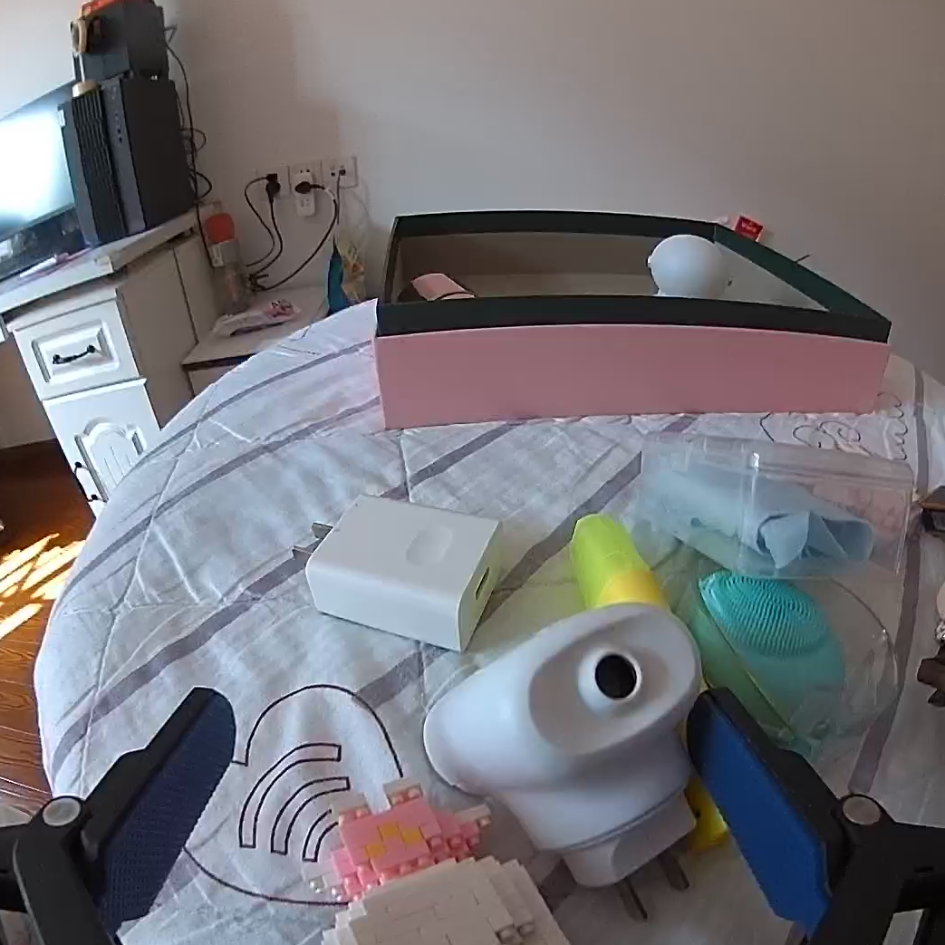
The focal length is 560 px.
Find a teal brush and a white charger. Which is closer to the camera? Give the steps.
Teal brush: at (760, 617), depth ≈ 12.7 cm
White charger: at (407, 572), depth ≈ 15.6 cm
Comparison: 12.7 < 15.6
Closer to the camera: teal brush
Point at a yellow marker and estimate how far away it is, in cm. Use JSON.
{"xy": [615, 563], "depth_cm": 15.5}
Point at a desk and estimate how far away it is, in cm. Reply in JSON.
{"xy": [17, 300], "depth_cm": 77.8}
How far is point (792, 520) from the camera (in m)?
0.119
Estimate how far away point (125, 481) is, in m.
0.233
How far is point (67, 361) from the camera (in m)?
0.878
